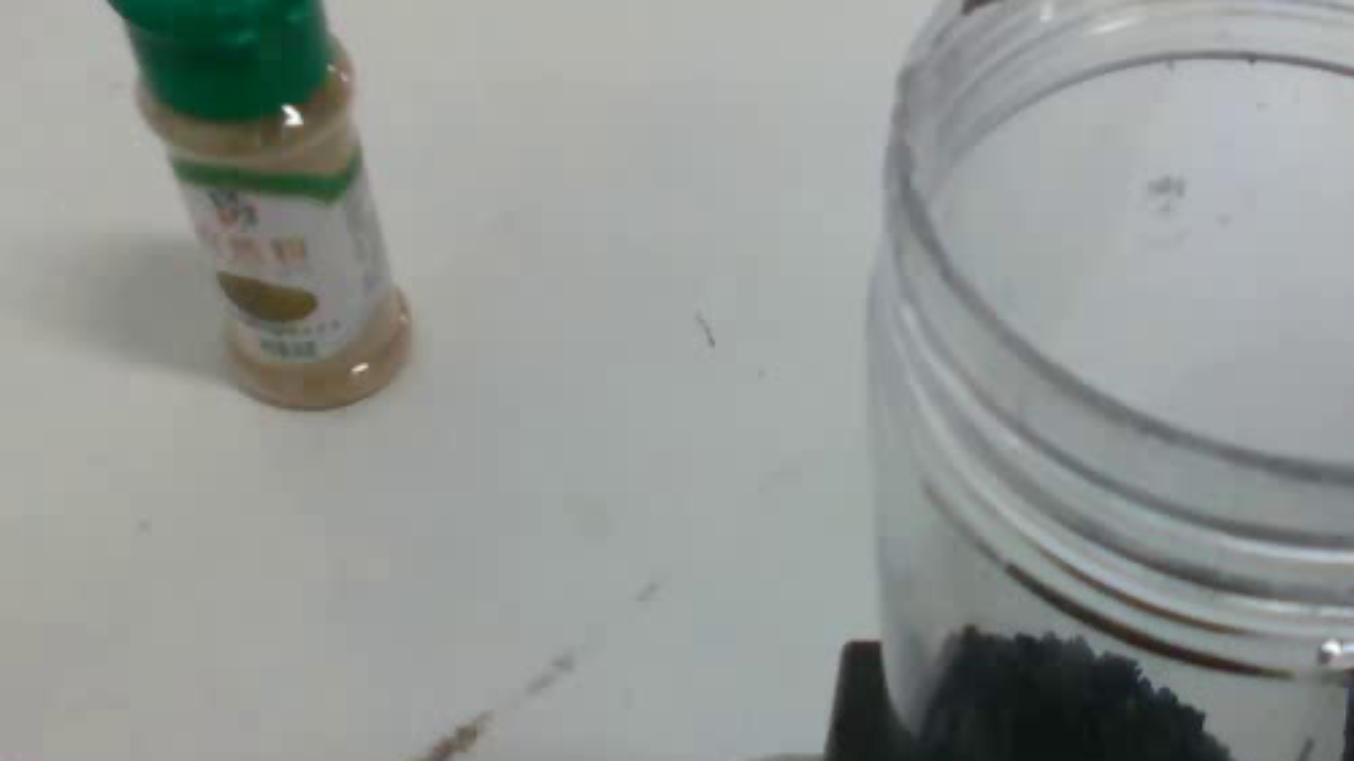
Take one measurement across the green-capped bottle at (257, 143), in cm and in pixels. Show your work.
Physical size ≈ 3.3 cm
Edge pixels: (175, 170), (353, 114)
Apparent size = √((353 - 175)² + (170 - 114)²) = 187 px
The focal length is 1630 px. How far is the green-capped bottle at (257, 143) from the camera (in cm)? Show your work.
Distance = focal length × physical size / apparent size = 1630 × 3.3 / 187 = 28.8 cm
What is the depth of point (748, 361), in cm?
36.5
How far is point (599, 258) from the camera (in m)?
0.383
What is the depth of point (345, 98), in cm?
30.5
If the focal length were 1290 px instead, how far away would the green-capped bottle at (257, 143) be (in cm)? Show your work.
Distance = focal length × physical size / apparent size = 1290 × 3.3 / 187 = 22.8 cm
